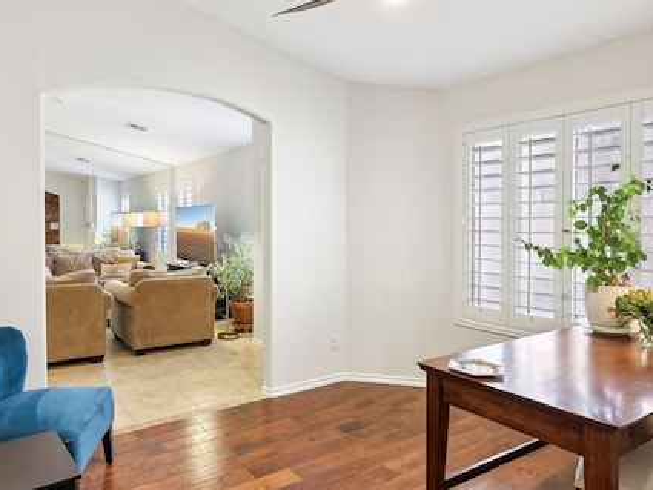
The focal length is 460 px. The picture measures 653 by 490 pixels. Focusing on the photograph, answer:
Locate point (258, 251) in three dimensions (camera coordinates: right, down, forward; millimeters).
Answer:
(-813, 66, 5364)

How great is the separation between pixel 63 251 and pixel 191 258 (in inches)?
152

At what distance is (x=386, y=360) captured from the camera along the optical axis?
421 centimetres

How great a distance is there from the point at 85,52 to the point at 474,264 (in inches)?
129

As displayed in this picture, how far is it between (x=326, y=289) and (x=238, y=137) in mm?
3237

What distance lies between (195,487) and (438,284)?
8.47ft

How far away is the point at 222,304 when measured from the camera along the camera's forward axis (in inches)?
269

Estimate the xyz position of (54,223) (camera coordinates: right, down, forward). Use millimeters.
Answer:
(-7078, -558, 11180)

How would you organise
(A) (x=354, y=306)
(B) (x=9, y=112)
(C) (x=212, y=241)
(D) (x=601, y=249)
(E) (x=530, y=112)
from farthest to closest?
(C) (x=212, y=241)
(A) (x=354, y=306)
(E) (x=530, y=112)
(D) (x=601, y=249)
(B) (x=9, y=112)

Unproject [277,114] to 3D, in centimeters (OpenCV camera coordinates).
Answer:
(-41, -106, 368)

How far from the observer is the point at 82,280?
14.6 ft

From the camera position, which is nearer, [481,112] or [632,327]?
[632,327]

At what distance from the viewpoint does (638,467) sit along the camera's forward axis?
1973 millimetres

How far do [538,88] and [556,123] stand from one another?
1.04 feet

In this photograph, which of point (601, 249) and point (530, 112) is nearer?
point (601, 249)

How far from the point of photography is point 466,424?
342 centimetres

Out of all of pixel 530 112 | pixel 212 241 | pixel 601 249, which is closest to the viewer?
pixel 601 249

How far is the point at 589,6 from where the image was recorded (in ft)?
9.17

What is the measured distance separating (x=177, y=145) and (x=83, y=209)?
6201 millimetres

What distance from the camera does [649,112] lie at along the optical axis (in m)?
3.04

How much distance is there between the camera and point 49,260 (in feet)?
25.2

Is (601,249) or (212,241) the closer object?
(601,249)

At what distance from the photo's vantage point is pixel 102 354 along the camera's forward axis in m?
4.43
